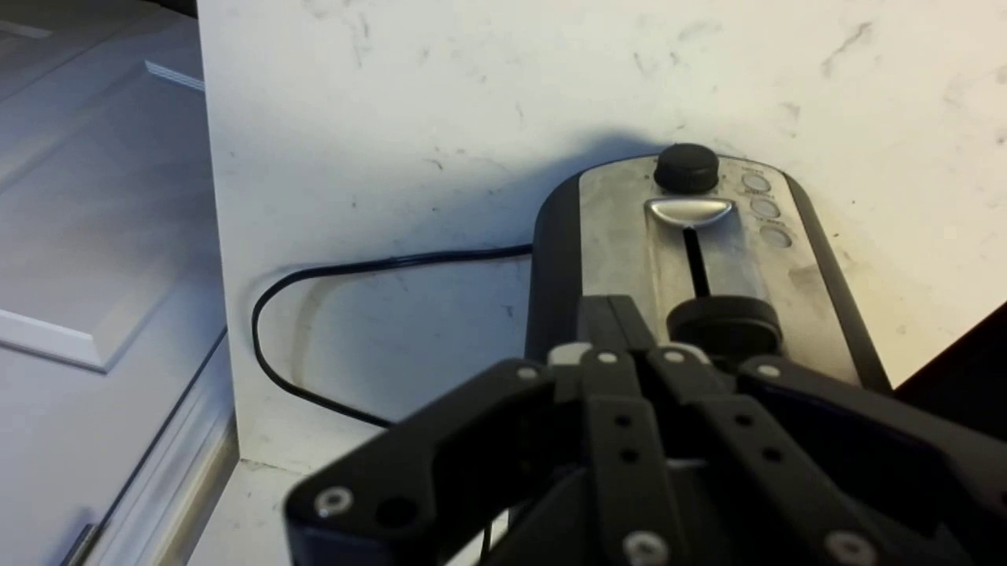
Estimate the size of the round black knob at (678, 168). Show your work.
Actual span ≈ 2.7 cm
Opposite edges: (656, 168), (717, 168)
Span in the image = 717 - 656 = 61 px
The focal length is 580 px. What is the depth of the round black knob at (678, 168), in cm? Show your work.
Depth = focal length · actual span / span in the image = 580 · 2.7 / 61 = 25.7 cm
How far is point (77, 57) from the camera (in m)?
1.029
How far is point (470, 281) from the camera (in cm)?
39.0
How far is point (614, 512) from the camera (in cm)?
7.4
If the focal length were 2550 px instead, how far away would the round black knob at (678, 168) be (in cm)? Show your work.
Depth = focal length · actual span / span in the image = 2550 · 2.7 / 61 = 112.9 cm
